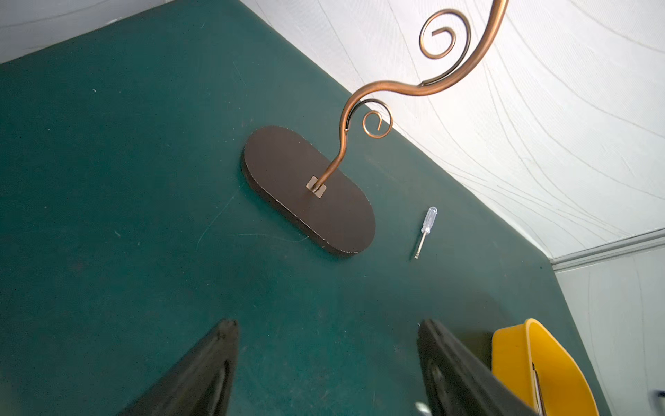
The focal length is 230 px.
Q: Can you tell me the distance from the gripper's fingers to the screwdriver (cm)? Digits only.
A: 39.9
